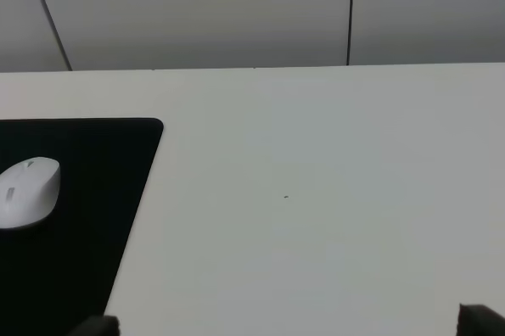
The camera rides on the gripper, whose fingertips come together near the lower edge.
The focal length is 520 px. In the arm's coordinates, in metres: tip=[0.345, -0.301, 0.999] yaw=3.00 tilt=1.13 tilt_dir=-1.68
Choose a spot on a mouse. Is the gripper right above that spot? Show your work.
Mouse: pixel (27, 192)
Spot straight below the gripper: below the picture
Error right in the picture ≈ -0.242 m
Error up in the picture ≈ 0.288 m
Picture right, in the arm's axes = (cos(yaw), sin(yaw)) = (cos(3.00), sin(3.00)) = (-0.990, 0.141)
Picture up, in the arm's axes = (-sin(yaw), cos(yaw)) = (-0.141, -0.990)
Move = error right · picture right + error up · picture up = -0.242 · (-0.990, 0.141) + 0.288 · (-0.141, -0.990) = (0.199, -0.319) m
Target = tip + move = (0.345, -0.301) + (0.199, -0.319) = (0.544, -0.620) m
Length of the move = √(0.199² + (-0.319)²) = 0.376 m
Lined up (within 0.02 m)? 0.376 ≥ 0.02, so no
